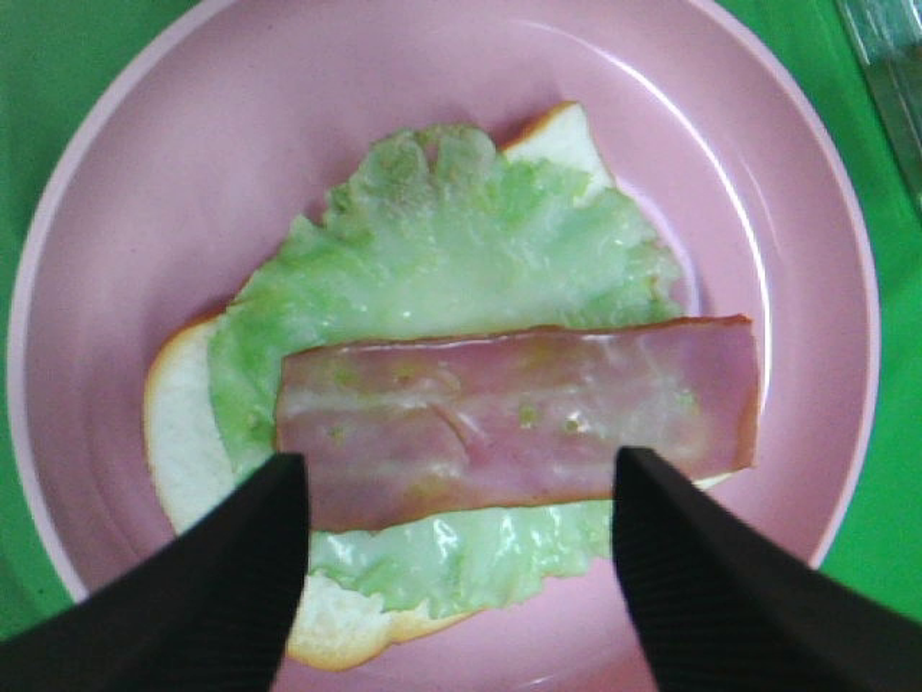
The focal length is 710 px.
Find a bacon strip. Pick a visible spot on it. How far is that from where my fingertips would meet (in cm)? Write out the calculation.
Where the fingertips would meet: at (457, 501), depth ≈ 12.1 cm
Bacon strip: at (411, 431), depth ≈ 16.8 cm
Ahead = object depth - fingertip depth = 16.8 - 12.1 = 4.7 cm
Right of the fingertips ≈ -1.1 cm
Down from the fingertips ≈ -0.4 cm
Distance = √(ahead² + right² + down²) = √(4.7² + (-1.1)² + (-0.4)²) = 4.8 cm
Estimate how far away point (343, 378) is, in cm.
16.4
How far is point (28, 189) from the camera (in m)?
0.173
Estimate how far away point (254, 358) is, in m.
0.160
